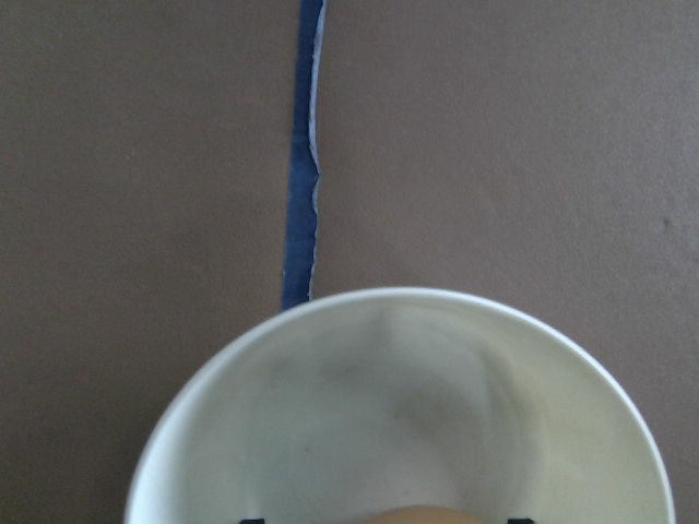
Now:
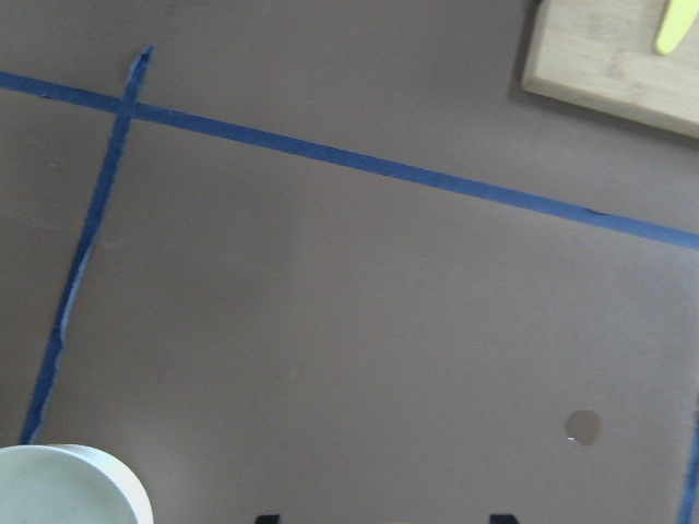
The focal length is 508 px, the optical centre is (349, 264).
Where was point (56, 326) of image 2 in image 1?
[299, 139]
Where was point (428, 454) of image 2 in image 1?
out of view
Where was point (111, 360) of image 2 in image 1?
[407, 184]
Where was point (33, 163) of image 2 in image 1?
out of view
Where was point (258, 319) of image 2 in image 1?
[642, 77]
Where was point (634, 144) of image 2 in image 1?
out of view
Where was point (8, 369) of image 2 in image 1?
[232, 226]
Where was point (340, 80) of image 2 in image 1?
out of view
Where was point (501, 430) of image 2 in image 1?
out of view
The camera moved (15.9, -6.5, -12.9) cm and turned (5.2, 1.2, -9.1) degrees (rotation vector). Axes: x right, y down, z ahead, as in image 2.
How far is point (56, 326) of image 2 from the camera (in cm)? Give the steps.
Same point in image 1: (299, 139)
Lens distortion: small
With the camera's turn undone = (299, 139) rotated by (-5.2, -1.2, 9.1) degrees = (306, 180)
Shift in x = 306 − 56 = 250 px
Pixels from centre = 306 − 349 = -43 px
Depth = (focal length × move right − pixels from centre × move ahead) / shift = (508 × 15.9 − (-43) × (-12.9)) / 250 = (8077.2 − 554.7) / 250 = 7522.5 / 250 = 30.1 cm
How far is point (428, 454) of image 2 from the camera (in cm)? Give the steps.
Same point in image 1: out of view, so can't triangulate
Estimated depth ≈ 30.9 cm
